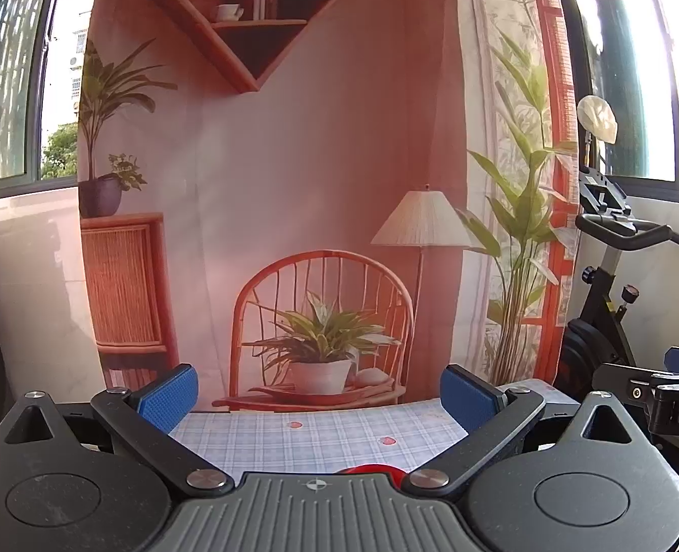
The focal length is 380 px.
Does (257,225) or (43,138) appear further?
(43,138)

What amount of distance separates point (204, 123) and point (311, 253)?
1.072 ft

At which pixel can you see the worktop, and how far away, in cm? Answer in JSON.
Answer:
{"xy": [324, 437], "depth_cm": 62.8}

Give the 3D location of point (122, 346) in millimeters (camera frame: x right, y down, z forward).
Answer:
(-464, 153, 705)

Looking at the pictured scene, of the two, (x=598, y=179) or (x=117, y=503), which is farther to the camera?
(x=598, y=179)

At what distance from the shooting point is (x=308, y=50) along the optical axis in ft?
2.082

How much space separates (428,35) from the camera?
667mm

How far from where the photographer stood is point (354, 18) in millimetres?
631

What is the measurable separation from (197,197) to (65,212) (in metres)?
0.612

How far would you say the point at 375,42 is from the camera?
652mm

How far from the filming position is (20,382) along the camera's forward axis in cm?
99.6

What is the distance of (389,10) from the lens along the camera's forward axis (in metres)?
0.638

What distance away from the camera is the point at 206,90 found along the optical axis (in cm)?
61.9

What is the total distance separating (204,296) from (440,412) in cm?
52.3

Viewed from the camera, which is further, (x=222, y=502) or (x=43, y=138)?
(x=43, y=138)

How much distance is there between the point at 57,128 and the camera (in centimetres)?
93.9

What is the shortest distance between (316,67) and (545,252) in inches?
26.84

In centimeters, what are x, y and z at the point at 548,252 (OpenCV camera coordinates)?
(52.7, -5.7, 84.4)
